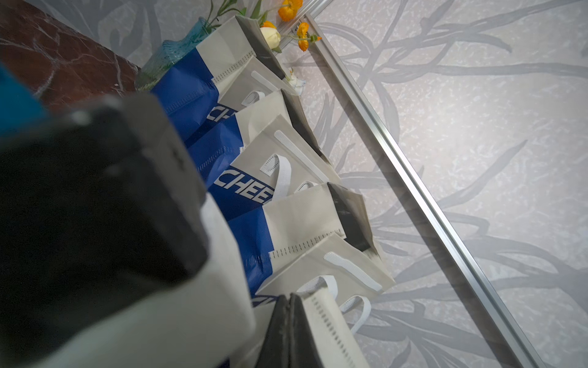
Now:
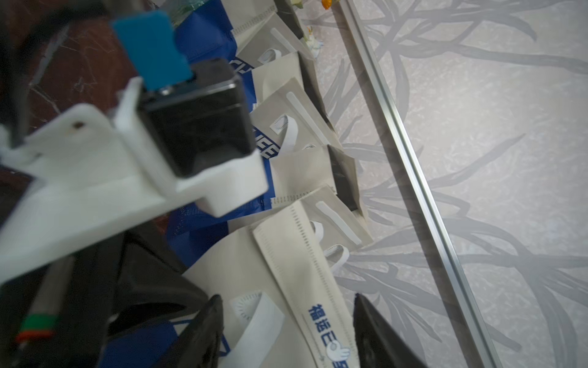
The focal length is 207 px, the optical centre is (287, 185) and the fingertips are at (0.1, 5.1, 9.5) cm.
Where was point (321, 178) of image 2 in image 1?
[325, 221]
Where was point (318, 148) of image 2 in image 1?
[317, 187]
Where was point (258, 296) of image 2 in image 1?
out of view
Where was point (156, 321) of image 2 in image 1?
out of view
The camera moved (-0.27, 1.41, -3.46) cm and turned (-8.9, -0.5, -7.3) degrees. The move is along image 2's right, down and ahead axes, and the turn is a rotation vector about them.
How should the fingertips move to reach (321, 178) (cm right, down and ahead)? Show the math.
Match in image 1: (325, 221)
Lens distortion: small, but non-square pixels can throw off triangulation
Estimated depth: about 25.4 cm
Right of the camera = (x - centre x) * depth / focal length = (321 - 287) * 25.4 / 207 = 4.2 cm
Down from the camera = (y - centre y) * depth / focal length = (178 - 185) * 25.4 / 207 = -0.9 cm
Offset = (right, down, depth) - fingertips = (4.2, -0.9, 25.4) - (0.1, 5.1, 9.5) = (4.1, -6.0, 15.9) cm
Between the fingers? no
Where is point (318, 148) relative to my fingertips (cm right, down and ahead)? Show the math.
Match in image 1: (317, 187)
Lens distortion: small, but non-square pixels can throw off triangulation
Estimated depth: about 24.6 cm
Right of the camera: about 3.7 cm
Down from the camera: about -4.1 cm
Offset = (right, down, depth) - fingertips = (3.7, -4.1, 24.6) - (0.1, 5.1, 9.5) = (3.6, -9.2, 15.1) cm
Between the fingers? no
